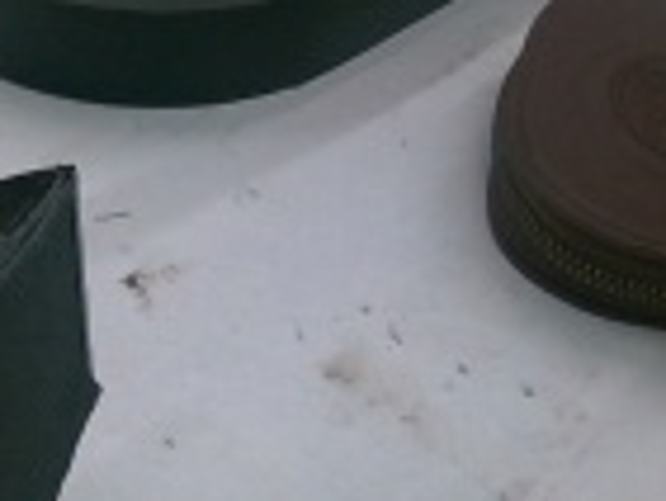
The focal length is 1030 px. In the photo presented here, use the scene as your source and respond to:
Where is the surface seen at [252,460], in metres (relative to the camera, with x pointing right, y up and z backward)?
(-0.016, -0.041, -0.199)

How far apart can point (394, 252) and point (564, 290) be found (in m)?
0.040

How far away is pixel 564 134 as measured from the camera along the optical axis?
0.783ft

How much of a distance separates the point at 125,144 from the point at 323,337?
81 millimetres

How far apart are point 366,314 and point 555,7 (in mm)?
108

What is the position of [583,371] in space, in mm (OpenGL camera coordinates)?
(54, -26, -223)

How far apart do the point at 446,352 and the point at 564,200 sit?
4.2cm

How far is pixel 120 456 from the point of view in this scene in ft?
0.648

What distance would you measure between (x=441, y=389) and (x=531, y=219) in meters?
0.046

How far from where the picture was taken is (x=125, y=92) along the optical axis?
273mm

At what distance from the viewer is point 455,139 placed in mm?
279

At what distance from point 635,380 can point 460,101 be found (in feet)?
0.336

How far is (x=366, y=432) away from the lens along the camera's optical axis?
0.206 metres

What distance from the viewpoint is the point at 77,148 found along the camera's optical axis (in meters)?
0.262

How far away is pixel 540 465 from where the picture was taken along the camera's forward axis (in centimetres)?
20.5

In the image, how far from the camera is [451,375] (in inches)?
8.63

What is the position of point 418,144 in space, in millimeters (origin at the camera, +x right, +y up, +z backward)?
(23, 29, -276)

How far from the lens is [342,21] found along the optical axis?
11.33 inches
